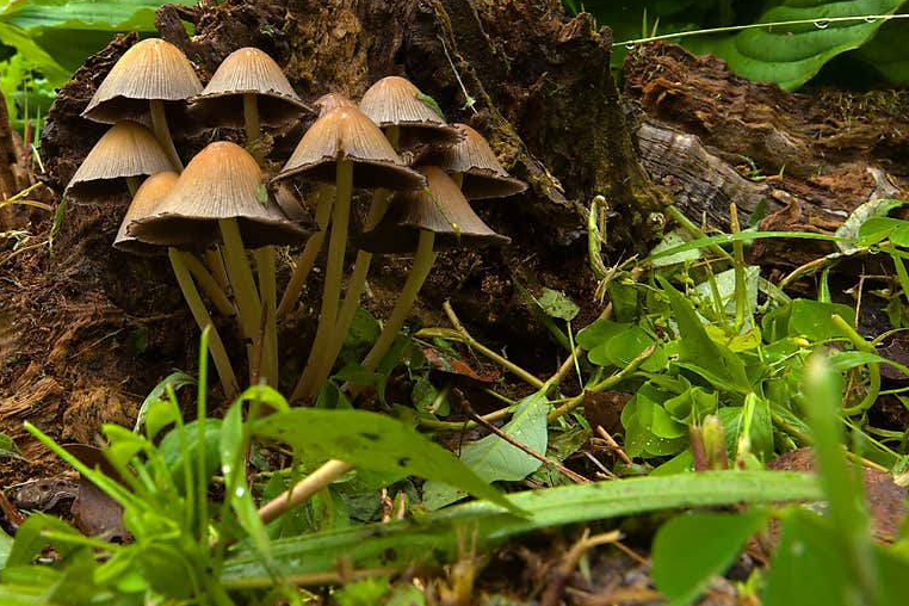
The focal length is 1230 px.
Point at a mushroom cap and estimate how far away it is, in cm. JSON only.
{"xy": [218, 201], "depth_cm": 28.6}
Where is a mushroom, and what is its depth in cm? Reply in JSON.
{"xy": [342, 168], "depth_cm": 30.3}
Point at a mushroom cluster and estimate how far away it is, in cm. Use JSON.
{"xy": [266, 199], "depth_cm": 29.6}
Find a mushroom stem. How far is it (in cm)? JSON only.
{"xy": [328, 285], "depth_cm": 32.8}
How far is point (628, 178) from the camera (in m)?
0.42
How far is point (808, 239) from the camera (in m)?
0.43
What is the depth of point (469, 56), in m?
0.40
